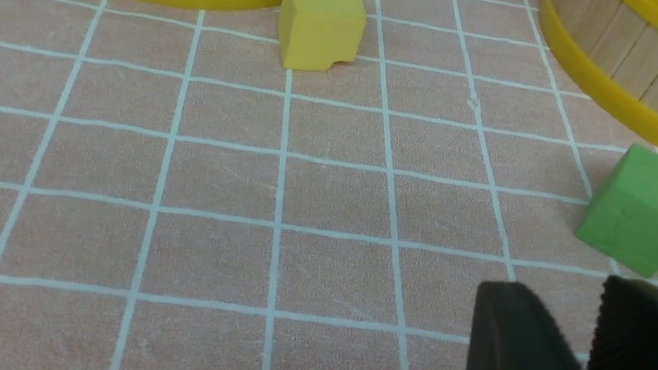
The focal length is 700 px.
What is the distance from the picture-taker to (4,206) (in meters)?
0.265

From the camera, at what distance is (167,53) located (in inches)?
13.70

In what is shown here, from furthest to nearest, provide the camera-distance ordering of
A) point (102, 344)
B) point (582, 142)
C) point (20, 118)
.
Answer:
point (582, 142), point (20, 118), point (102, 344)

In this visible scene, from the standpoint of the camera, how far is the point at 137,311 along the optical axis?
250 millimetres

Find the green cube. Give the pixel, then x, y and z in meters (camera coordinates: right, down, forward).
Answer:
[642, 211], at (0.131, 0.011, 0.300)

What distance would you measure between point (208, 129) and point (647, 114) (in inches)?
9.03

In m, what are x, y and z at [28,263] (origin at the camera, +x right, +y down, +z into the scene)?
(-0.109, 0.029, 0.252)

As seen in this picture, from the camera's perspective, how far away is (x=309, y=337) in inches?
10.22

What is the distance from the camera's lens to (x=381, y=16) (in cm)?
40.9

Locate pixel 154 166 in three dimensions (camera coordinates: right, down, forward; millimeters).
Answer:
(-75, -8, 297)

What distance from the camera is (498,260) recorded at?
0.305m

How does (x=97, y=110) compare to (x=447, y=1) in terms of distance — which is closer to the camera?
(x=97, y=110)

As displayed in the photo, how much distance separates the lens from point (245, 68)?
0.353 meters

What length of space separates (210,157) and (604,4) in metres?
0.228

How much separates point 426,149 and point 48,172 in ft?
0.569

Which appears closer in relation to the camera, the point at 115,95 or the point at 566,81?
the point at 115,95

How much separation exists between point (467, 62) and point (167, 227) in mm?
205

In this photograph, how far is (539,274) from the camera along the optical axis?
1.002 ft
